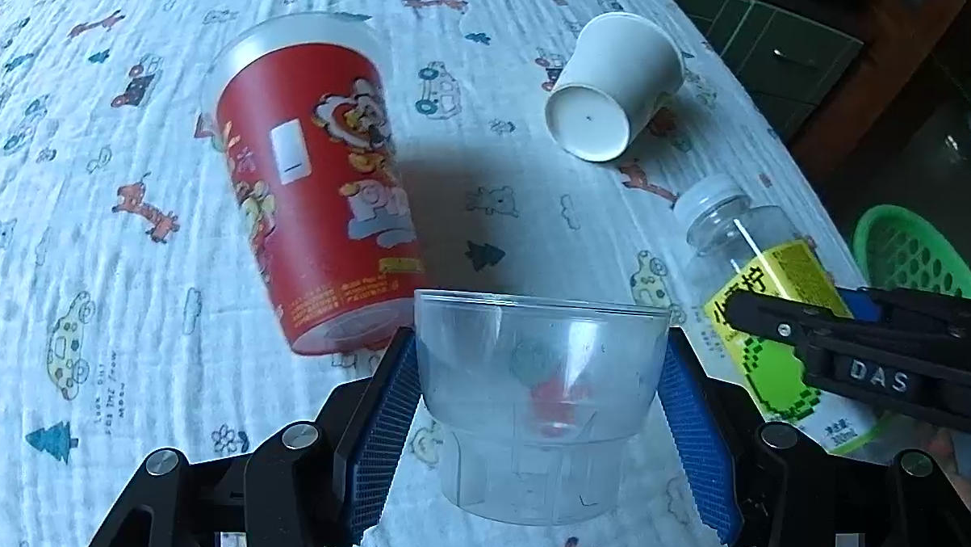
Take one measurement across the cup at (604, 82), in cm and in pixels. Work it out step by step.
Real size ≈ 5.9 cm
Endpoints: (573, 54), (648, 121)
Size in pixels = √((648 - 573)² + (121 - 54)²) = 101 px
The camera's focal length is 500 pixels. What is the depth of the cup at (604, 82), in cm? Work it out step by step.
Depth = focal length · real size / size in pixels = 500 · 5.9 / 101 = 29.2 cm
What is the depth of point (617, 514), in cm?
17.7
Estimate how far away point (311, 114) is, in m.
0.162
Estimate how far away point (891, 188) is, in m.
2.040
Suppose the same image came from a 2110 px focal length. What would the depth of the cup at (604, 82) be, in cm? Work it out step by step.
Depth = focal length · real size / size in pixels = 2110 · 5.9 / 101 = 123.3 cm
